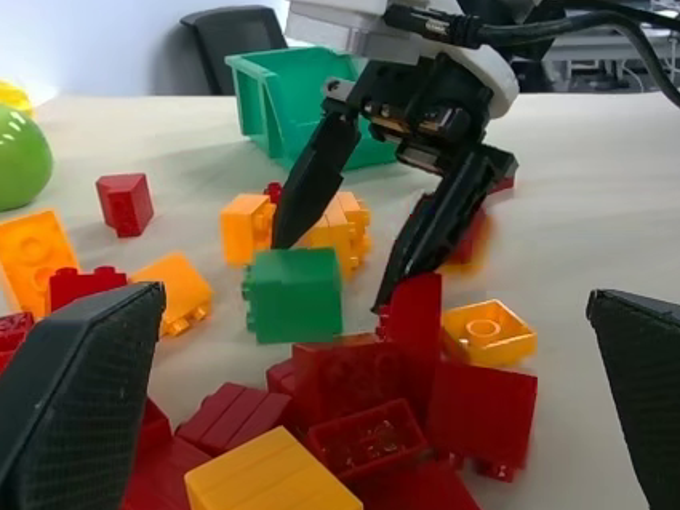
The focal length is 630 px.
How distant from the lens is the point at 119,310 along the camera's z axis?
0.084 m

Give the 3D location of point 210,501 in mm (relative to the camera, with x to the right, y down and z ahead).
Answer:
(-34, 65, 164)

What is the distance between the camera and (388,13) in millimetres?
218

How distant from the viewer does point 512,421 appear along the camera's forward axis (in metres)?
0.209

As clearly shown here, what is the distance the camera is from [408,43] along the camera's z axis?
0.808 ft

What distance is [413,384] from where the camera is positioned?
0.217 meters

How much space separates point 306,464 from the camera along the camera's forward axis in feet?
0.565

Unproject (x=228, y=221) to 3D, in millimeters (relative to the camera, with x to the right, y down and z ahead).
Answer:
(-62, -19, 352)

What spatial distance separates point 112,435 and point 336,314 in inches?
8.14

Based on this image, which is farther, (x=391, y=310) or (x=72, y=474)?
(x=391, y=310)

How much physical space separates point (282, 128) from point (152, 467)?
0.334 m

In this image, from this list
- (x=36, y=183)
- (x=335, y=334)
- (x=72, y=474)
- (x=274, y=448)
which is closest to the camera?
(x=72, y=474)

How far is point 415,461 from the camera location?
0.625 ft

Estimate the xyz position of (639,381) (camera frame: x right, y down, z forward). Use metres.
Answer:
(0.042, 0.018, 0.088)

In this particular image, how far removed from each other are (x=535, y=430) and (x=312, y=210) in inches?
5.83

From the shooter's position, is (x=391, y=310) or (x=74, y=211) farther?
(x=74, y=211)

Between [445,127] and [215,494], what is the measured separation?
0.559 feet

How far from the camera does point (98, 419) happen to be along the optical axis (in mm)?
74

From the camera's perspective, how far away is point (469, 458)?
22.0 centimetres

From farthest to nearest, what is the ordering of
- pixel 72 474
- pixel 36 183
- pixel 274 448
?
1. pixel 36 183
2. pixel 274 448
3. pixel 72 474

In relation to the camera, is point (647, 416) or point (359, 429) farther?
point (359, 429)

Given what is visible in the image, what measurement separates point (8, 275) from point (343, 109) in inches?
6.97

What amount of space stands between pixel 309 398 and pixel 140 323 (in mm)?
127
